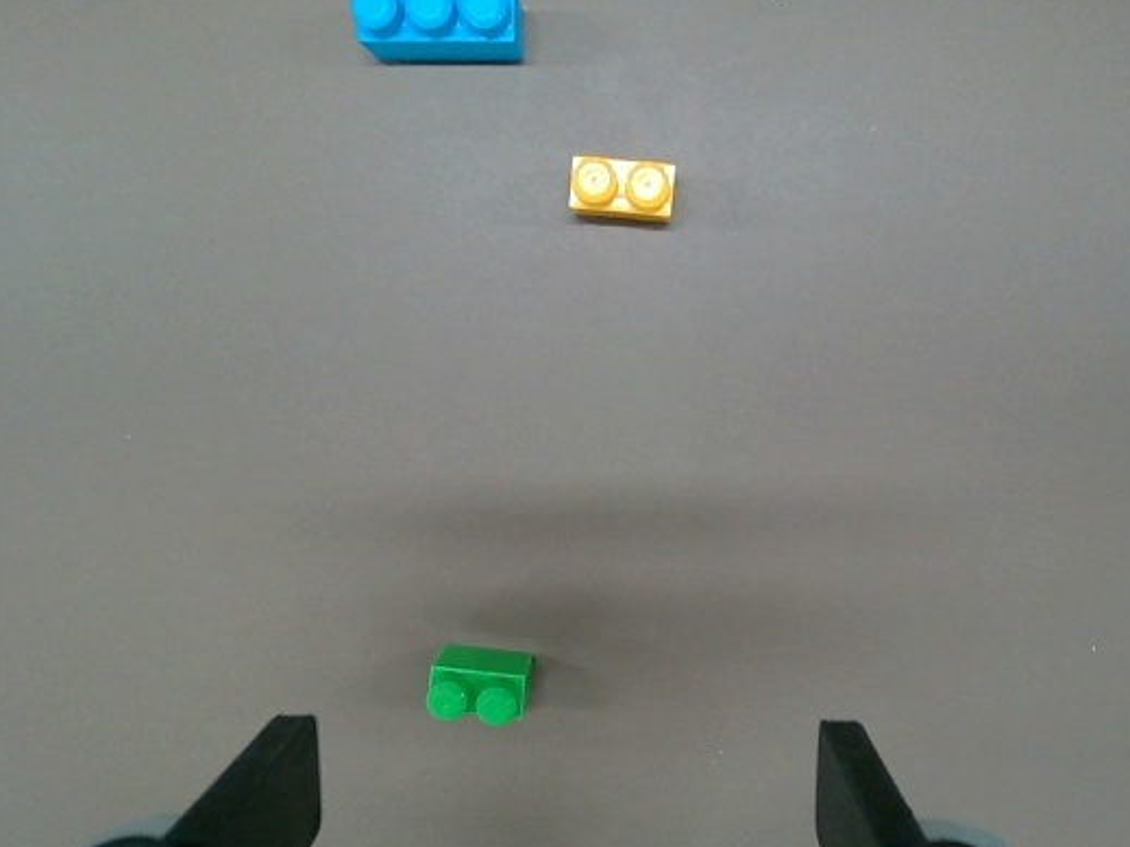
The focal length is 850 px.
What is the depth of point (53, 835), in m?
0.607
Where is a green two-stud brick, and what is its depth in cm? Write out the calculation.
Location: (482, 684)
Endpoints: (429, 680), (527, 690)
Apparent size = sqrt((527 - 429)^2 + (690 - 680)^2) = 99 px
True size: about 6.3 cm
Distance = focal length * true size / apparent size = 850 * 6.3 / 99 = 54.1 cm
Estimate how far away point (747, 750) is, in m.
0.594
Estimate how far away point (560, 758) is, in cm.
59.6
